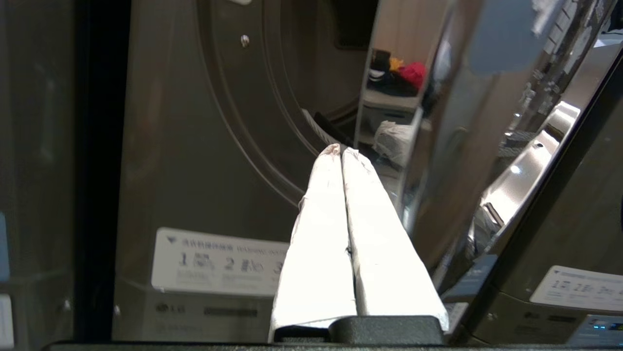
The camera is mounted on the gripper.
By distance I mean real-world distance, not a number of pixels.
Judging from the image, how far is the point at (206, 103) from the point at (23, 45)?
Close to 6.6 inches.
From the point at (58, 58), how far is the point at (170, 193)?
About 6.7 inches apart.
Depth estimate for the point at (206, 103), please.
I'd estimate 13.4 inches.
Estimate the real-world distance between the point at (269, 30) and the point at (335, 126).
Roughly 5.4 inches.
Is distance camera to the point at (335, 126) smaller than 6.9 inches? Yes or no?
No.
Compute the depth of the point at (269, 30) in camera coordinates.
The point at (269, 30) sits about 13.2 inches away.
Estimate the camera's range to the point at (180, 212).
14.9 inches from the camera.
